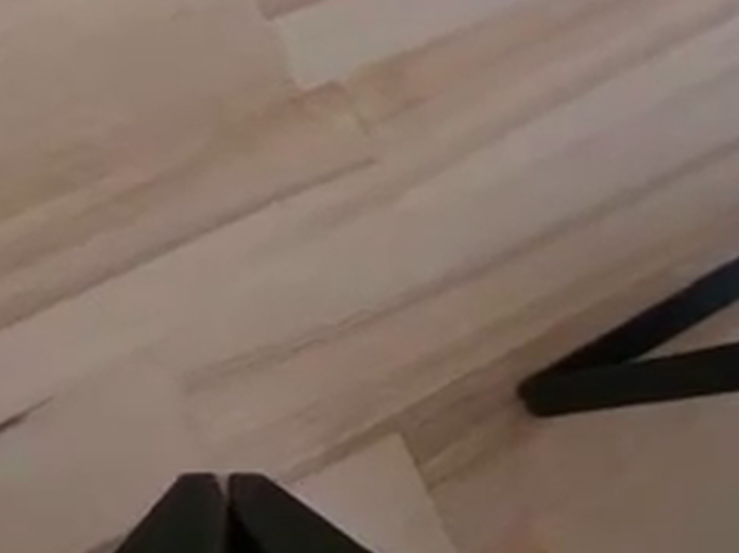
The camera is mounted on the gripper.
[request] From the camera's point of view, is the point at 69,551 more than 4.5 in away? Return a boolean.
[reply] True
[request] How far do you reckon the point at 517,400 is from the point at 428,332? Reply in plain English.
[reply] That's roughly 1.3 in.
[request] distance camera the point at 709,430
Reply in plain English.
[reply] Maybe 13.0 in.
[request] Please report the distance between the lens and the point at 4,233. Reply in plain English.
[reply] Maybe 9.6 in.
[request] what is distance of the point at 428,332 to the camera
Reply in plain English.
[reply] Approximately 11.5 in.
[request] Who is nearer to the camera, the point at 517,400 or the point at 684,94? Reply in plain English.
[reply] The point at 517,400 sits closer.
[request] Say whether the point at 731,10 is located less than 19 in from the camera that shot this. Return a boolean.
[reply] True
[request] need distance the point at 4,233 to the point at 731,10
Reply in plain English.
[reply] Looks like 9.7 in.
